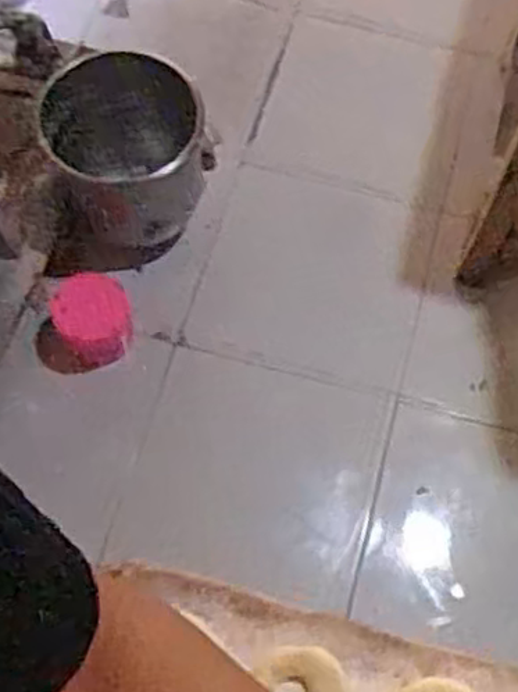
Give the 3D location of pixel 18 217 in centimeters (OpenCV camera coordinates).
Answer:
(-40.7, -21.9, 159.5)

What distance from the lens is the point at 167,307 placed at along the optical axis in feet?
5.537

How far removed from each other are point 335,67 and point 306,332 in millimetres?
597

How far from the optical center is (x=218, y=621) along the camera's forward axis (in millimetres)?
527

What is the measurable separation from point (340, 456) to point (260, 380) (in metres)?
0.203

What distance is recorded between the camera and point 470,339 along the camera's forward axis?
5.380ft

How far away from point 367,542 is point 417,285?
1.576ft

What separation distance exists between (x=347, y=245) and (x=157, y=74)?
478 mm

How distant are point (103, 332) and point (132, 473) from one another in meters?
0.271

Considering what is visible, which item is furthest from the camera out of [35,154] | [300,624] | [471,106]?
[471,106]

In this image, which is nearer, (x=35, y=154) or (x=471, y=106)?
(x=35, y=154)

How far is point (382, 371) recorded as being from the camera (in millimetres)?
1667

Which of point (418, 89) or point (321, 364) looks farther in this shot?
point (418, 89)

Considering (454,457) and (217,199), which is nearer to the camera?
(454,457)

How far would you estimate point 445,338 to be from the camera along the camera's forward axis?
1.657m

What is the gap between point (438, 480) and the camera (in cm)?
163.4

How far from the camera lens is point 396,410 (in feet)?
5.439

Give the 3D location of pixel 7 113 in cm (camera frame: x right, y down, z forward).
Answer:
(-43.5, -40.5, 162.8)

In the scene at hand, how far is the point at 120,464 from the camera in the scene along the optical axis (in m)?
1.741

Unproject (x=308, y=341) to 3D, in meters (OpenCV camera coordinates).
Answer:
(0.093, -0.009, 1.700)

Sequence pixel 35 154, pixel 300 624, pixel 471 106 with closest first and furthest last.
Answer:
pixel 300 624, pixel 35 154, pixel 471 106

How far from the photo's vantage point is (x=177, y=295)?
1715 millimetres

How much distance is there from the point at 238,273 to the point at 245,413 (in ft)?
0.876
